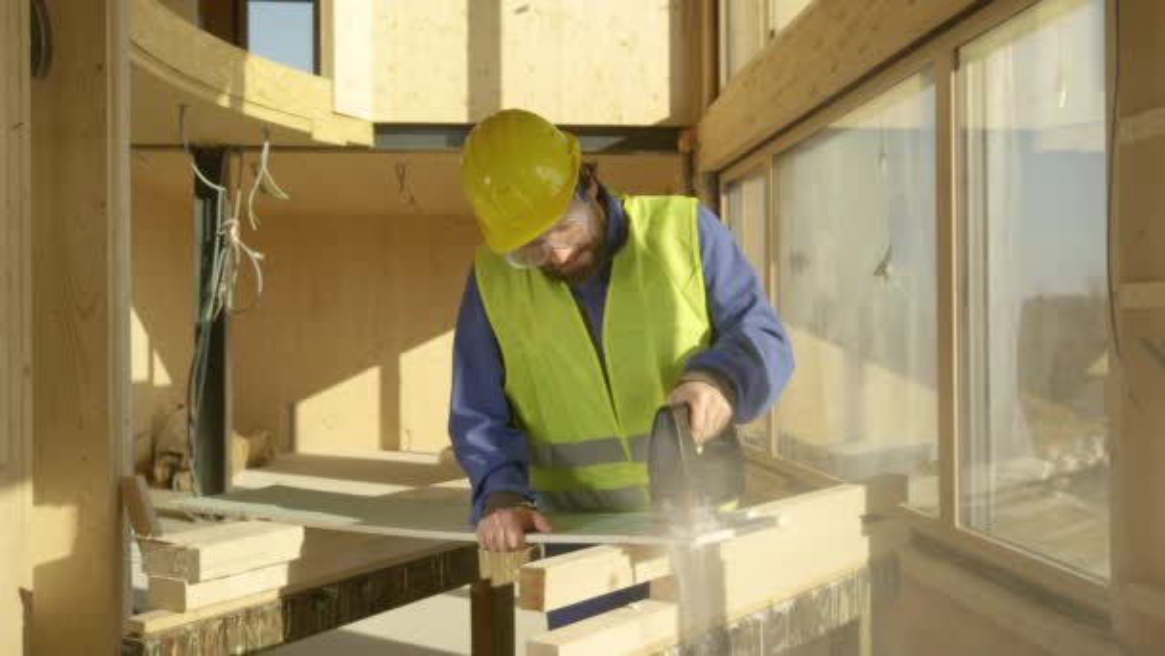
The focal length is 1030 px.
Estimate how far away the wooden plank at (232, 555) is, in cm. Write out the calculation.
Edge pixels: (142, 563), (304, 534)
Actual size ≈ 37.0 cm
Size in pixels = √((304 - 142)² + (563 - 534)²) = 165 px
Depth = focal length · actual size / size in pixels = 1030 · 37.0 / 165 = 231.0 cm
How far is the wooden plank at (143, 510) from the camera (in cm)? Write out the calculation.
Edge pixels: (128, 475), (149, 538)
Actual size ≈ 17.9 cm
Size in pixels = √((149 - 128)² + (538 - 475)²) = 66 px
Depth = focal length · actual size / size in pixels = 1030 · 17.9 / 66 = 279.3 cm
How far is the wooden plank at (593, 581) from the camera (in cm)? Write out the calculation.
Edge pixels: (518, 598), (666, 554)
Actual size ≈ 25.9 cm
Size in pixels = √((666 - 518)² + (598 - 554)²) = 154 px
Depth = focal length · actual size / size in pixels = 1030 · 25.9 / 154 = 173.2 cm
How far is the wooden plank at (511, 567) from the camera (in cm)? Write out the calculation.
Edge pixels: (478, 561), (541, 557)
Actual size ≈ 17.5 cm
Size in pixels = √((541 - 478)² + (561 - 557)²) = 63 px
Depth = focal length · actual size / size in pixels = 1030 · 17.5 / 63 = 286.1 cm
